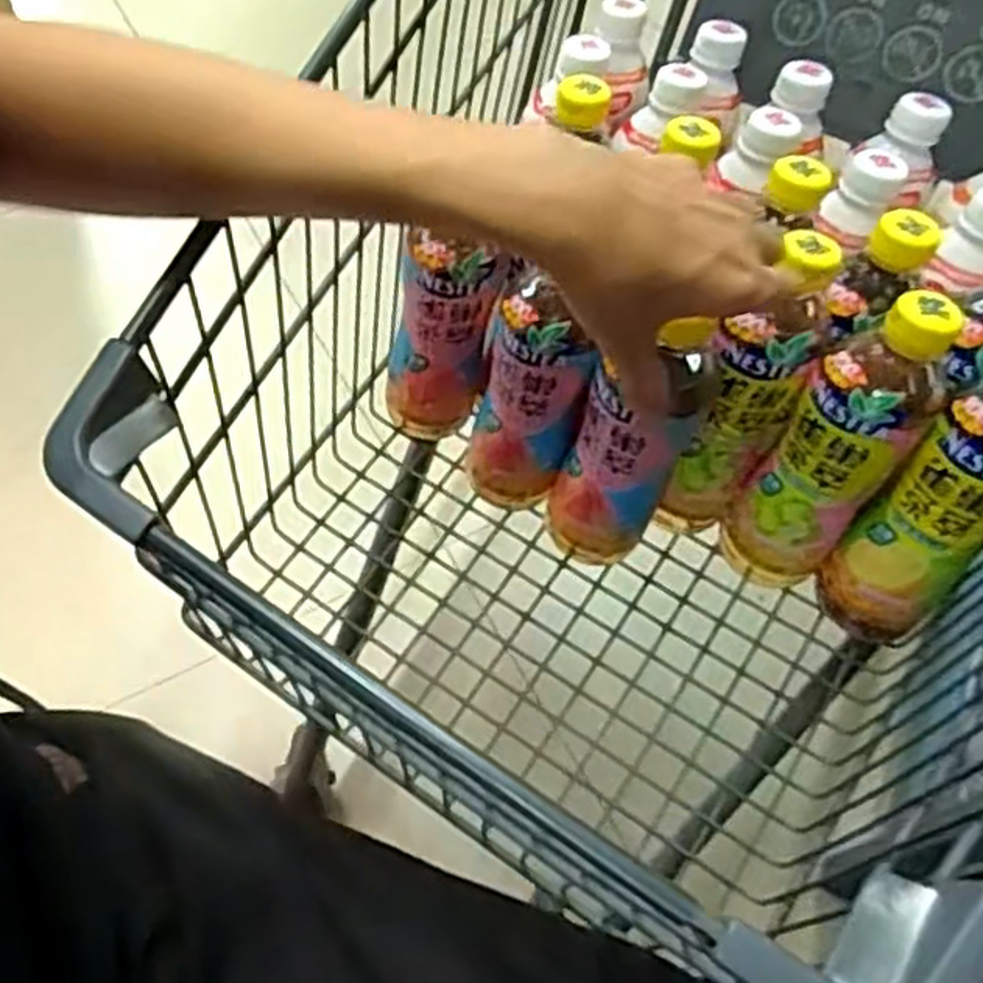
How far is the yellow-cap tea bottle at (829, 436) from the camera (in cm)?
55.4
